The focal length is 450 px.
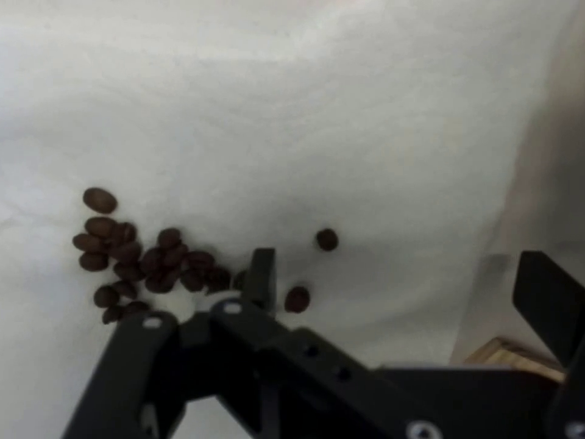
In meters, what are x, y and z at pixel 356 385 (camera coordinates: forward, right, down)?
(0.080, 0.012, 0.030)

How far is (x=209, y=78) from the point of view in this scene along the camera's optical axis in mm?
136

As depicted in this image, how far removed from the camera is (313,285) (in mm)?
171

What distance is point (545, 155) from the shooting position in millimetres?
151

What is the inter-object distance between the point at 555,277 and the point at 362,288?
6.7 centimetres

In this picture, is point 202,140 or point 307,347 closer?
point 307,347

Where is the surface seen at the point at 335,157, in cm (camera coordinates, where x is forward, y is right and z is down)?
(14.8, 1.4, -2.1)

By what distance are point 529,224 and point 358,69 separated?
0.088m

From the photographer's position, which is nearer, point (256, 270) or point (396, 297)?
point (256, 270)

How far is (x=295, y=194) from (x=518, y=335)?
117 millimetres

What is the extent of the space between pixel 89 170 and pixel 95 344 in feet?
0.240

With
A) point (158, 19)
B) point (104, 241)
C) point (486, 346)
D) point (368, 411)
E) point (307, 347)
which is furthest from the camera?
point (486, 346)

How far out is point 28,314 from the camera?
171mm

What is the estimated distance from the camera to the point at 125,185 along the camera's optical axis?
15.0cm

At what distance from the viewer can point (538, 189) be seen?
0.516 ft

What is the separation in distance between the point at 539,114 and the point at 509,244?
5.0cm

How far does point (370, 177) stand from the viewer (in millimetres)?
152

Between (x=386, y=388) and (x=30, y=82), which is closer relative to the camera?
(x=386, y=388)

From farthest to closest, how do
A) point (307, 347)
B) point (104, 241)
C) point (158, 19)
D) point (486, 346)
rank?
point (486, 346) → point (104, 241) → point (158, 19) → point (307, 347)

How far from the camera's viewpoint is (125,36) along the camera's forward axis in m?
0.131

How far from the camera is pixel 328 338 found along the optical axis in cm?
18.3

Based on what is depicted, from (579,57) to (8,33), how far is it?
17.0 centimetres

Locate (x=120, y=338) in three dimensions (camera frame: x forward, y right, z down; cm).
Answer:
(10.3, -3.9, 2.7)
